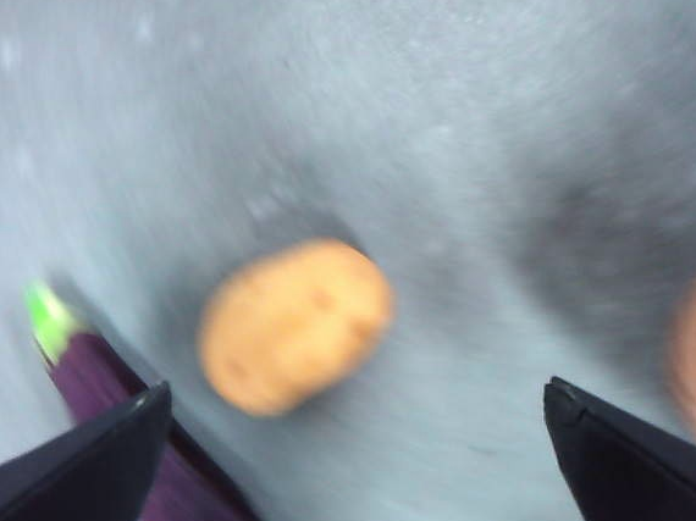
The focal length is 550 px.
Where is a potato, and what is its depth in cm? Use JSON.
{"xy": [292, 326], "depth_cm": 24.0}
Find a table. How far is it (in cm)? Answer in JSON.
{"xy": [473, 212], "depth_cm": 30.4}
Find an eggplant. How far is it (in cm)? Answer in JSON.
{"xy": [189, 503], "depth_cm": 24.0}
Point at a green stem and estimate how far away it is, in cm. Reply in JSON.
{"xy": [45, 312], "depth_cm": 27.1}
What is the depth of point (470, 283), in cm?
29.5
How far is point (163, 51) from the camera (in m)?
0.341
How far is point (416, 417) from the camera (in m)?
0.279
